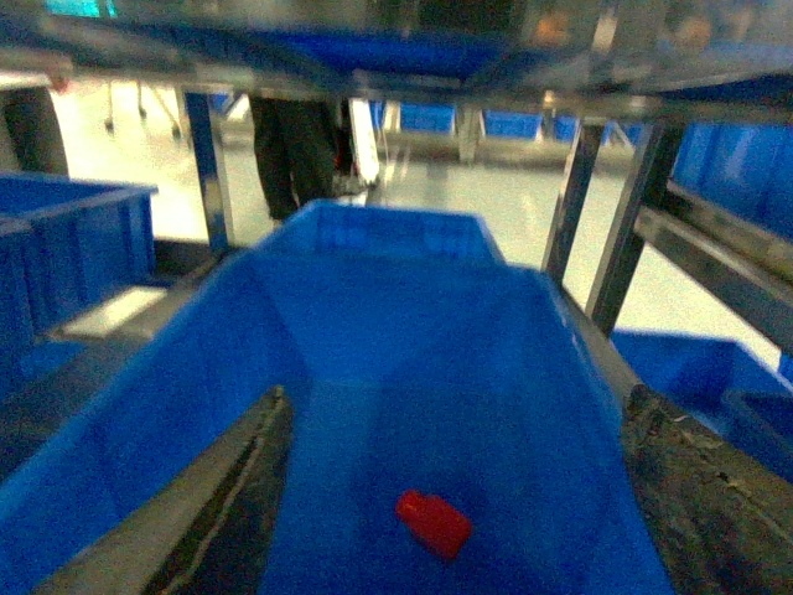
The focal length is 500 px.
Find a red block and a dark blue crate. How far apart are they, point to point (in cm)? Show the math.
Red block: at (436, 523), depth ≈ 40.7 cm
Dark blue crate: at (92, 247), depth ≈ 77.3 cm
Offset in the image plane ≈ 58.0 cm
Depth offset = 77.3 - 40.7 = 36.6 cm
Straight-line distance = sqrt(offset in the image plane^2 + depth offset^2) = sqrt(58.0^2 + 36.6^2) = 68.6 cm
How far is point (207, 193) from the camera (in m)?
0.867
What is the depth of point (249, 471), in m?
0.077
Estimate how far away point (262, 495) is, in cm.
7.8
